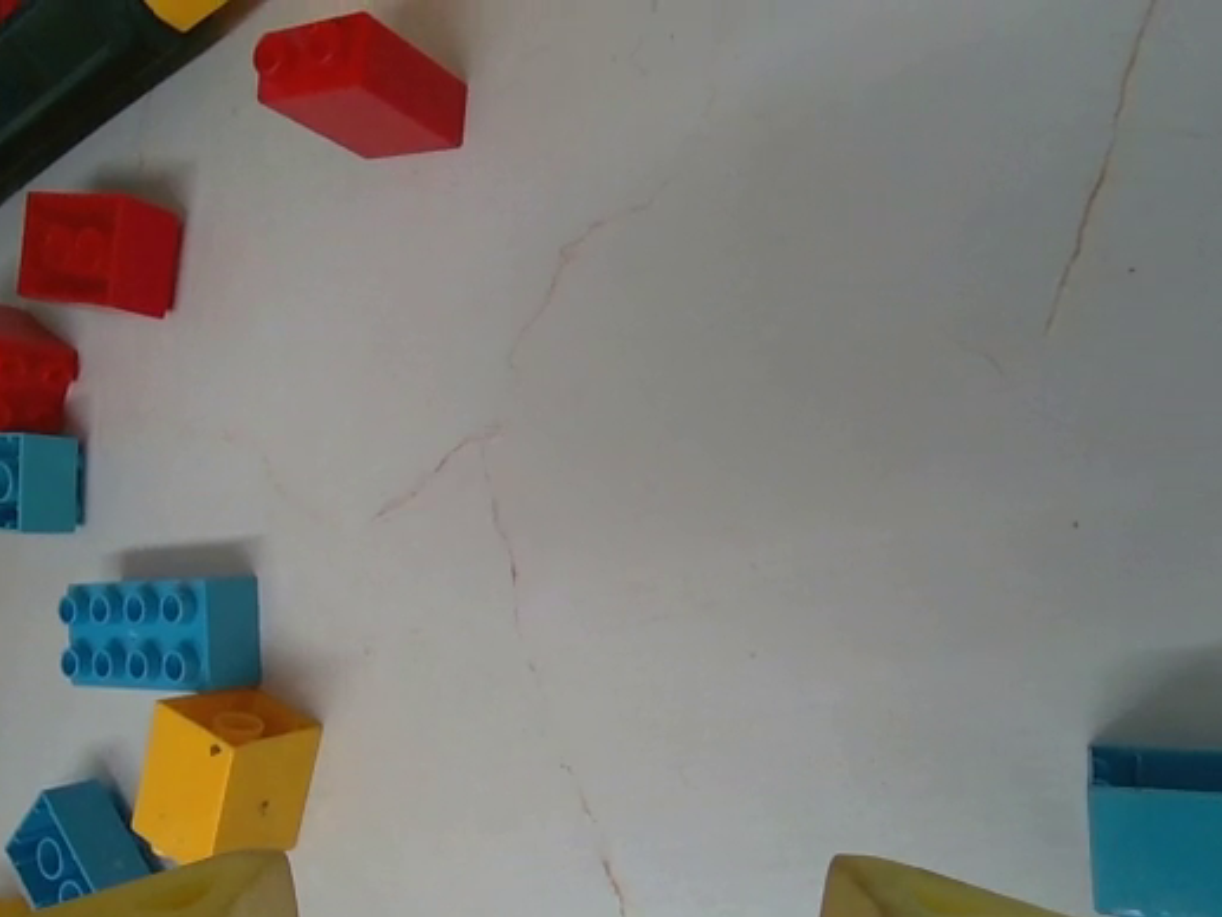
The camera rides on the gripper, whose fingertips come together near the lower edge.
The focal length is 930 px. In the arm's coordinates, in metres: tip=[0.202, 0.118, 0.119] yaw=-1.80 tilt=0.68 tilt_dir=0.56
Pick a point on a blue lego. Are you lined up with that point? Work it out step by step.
Blue lego: pixel (1194, 837)
Where the gripper would land, going straight down: (824, 733)
Gap right in the image ≈ 0.060 m
Gap up in the image ≈ -0.005 m
Image right, in the arm's axes = (cos(yaw), sin(yaw)) = (cos(-1.80), sin(-1.80)) = (-0.227, -0.974)
Image up, in the arm's axes = (-sin(yaw), cos(yaw)) = (0.974, -0.227)
Move = gap right × image right + gap up × image up = 0.060 × (-0.227, -0.974) + (-0.005) × (0.974, -0.227) = (-0.018, -0.057) m
New position = tip + move = (0.202, 0.118) + (-0.018, -0.057) = (0.184, 0.061) m
Distance to move = √((-0.018)² + (-0.057)²) = 0.060 m
Lined up (within 0.02 m)? 0.060 ≥ 0.02, so no
